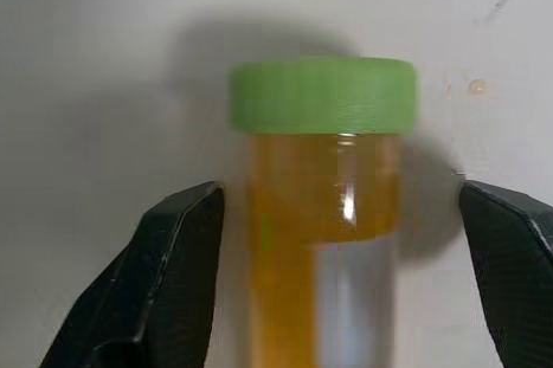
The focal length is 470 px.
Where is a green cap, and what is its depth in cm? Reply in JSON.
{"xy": [297, 96], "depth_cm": 7.8}
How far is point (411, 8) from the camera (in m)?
0.100
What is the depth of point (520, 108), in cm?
10.1
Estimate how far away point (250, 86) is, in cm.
8.1
